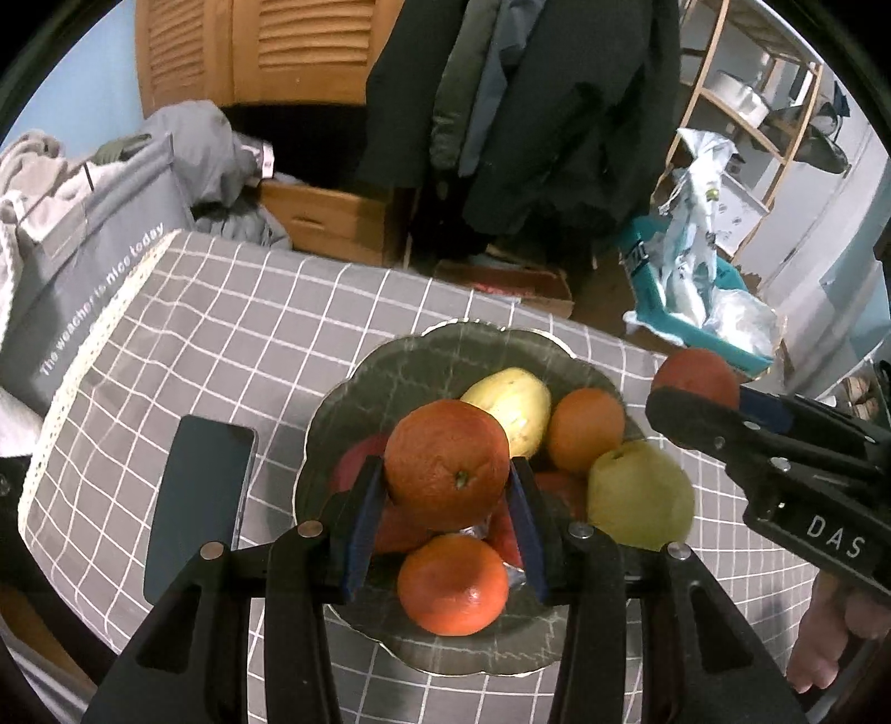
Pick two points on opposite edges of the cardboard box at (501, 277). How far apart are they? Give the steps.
Actual size ≈ 28.3 cm
Endpoints: (445, 260), (572, 299)
Size in the image = √((572 - 445)² + (299 - 260)²) = 133 px
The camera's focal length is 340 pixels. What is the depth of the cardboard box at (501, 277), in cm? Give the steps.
Distance from the camera = focal length · actual size / size in the image = 340 · 28.3 / 133 = 72.3 cm
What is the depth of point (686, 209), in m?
0.385
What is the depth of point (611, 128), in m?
0.385
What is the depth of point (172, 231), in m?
0.286
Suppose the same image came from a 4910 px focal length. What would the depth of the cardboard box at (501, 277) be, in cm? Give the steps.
Distance from the camera = focal length · actual size / size in the image = 4910 · 28.3 / 133 = 1044.8 cm
